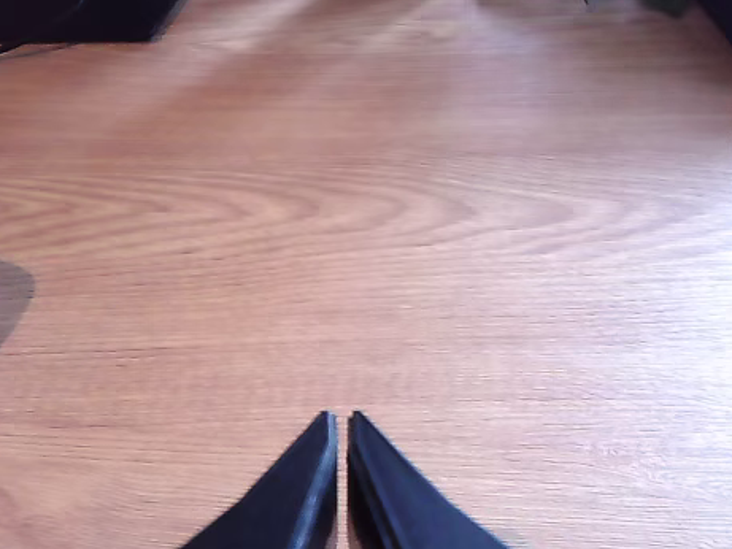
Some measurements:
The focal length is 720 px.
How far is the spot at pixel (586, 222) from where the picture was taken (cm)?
It's about 28 centimetres away.
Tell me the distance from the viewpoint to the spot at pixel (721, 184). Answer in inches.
I'd estimate 11 inches.
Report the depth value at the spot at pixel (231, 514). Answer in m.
It's about 0.09 metres away.
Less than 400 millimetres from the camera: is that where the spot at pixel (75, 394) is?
Yes.
